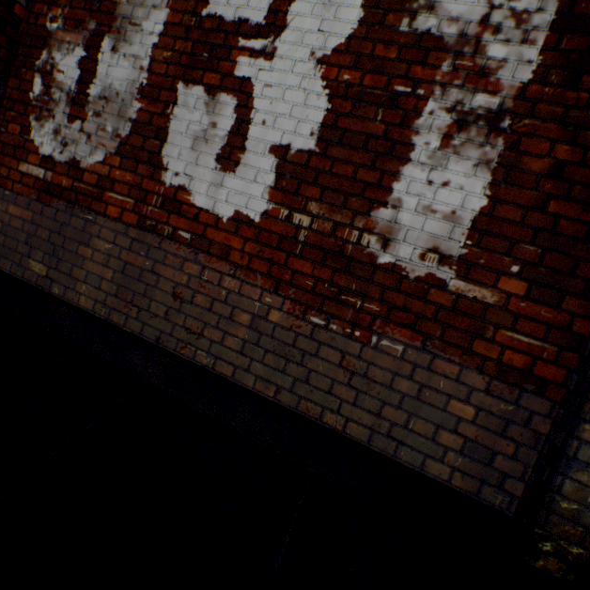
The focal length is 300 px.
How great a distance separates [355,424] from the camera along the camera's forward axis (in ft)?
5.97

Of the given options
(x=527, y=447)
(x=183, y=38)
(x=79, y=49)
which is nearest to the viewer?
(x=527, y=447)

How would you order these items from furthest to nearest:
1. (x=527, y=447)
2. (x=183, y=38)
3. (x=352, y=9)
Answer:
(x=183, y=38) > (x=352, y=9) > (x=527, y=447)

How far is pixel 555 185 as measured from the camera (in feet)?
5.15

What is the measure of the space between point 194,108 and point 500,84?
1.91 m

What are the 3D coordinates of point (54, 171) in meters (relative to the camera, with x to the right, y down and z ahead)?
(-1.95, -1.00, 2.44)

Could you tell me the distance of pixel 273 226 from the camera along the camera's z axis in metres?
1.96

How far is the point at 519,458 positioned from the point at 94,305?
2944 millimetres

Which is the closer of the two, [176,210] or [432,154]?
[432,154]

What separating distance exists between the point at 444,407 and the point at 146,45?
3.21 meters

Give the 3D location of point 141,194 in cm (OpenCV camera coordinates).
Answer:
(-114, -75, 223)

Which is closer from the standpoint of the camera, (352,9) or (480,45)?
(480,45)

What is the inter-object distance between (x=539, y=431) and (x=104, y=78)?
12.2ft

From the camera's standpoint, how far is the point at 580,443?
1.38 meters

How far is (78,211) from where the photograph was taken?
2378 millimetres

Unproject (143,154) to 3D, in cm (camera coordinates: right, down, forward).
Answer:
(-112, -104, 223)

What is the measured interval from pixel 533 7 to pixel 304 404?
2.56m

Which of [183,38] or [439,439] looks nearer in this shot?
[439,439]

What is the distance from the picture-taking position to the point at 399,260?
5.78 feet

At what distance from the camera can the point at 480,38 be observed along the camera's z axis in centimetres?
166

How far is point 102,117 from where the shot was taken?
233 centimetres

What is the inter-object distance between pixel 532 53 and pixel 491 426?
6.65ft

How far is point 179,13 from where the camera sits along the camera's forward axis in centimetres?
216
